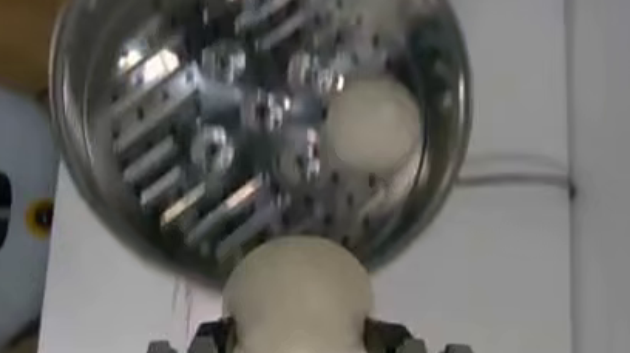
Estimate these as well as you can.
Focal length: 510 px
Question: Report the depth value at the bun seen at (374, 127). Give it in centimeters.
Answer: 39.2 centimeters

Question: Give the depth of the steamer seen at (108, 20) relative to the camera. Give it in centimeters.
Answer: 40.6 centimeters

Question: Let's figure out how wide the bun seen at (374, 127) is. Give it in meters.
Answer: 0.075 meters

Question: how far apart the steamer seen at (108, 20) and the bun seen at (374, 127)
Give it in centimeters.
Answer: 22.6 centimeters

